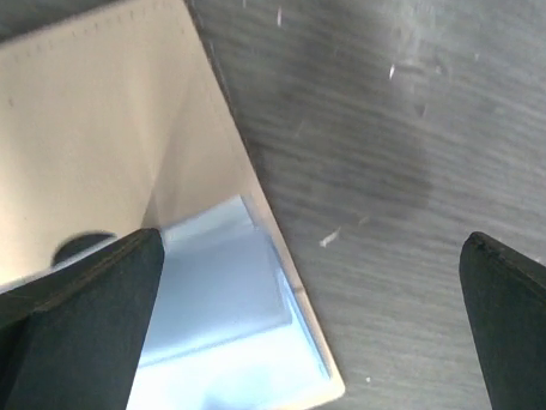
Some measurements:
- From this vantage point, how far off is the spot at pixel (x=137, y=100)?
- About 13.9 cm.
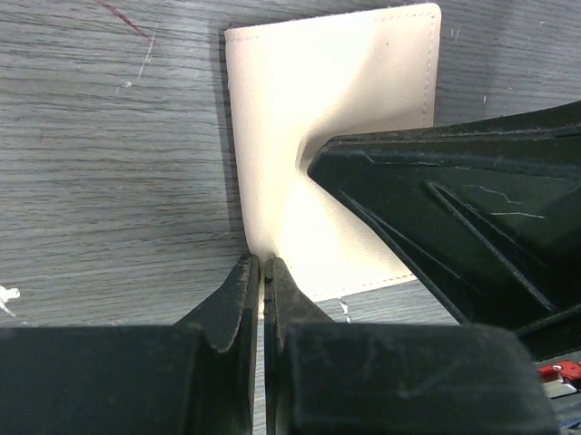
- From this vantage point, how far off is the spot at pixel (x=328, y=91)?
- About 13.5 cm.
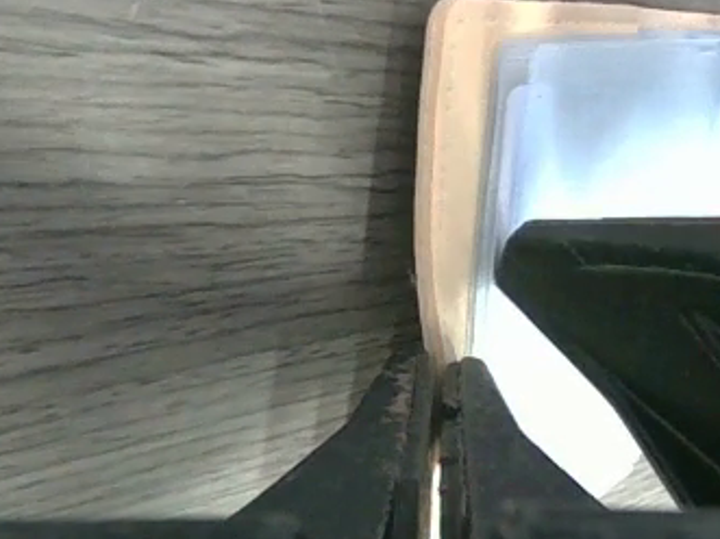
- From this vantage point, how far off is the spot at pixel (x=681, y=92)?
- About 18.1 cm.
